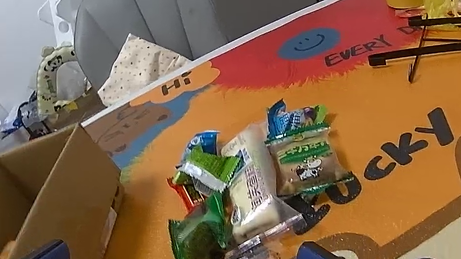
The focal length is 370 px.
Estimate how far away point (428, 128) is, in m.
0.267
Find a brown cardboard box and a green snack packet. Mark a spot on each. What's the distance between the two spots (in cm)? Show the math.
Brown cardboard box: pixel (54, 188), depth ~ 30.7 cm
Green snack packet: pixel (200, 236), depth ~ 27.7 cm
Offset across the image ~ 13.1 cm
Depth offset = 30.7 - 27.7 = 3.0 cm
Distance = sqrt(offset across the image**2 + depth offset**2) = sqrt(13.1**2 + 3.0**2) = 13.4 cm
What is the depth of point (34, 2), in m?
1.801
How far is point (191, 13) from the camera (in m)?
1.019
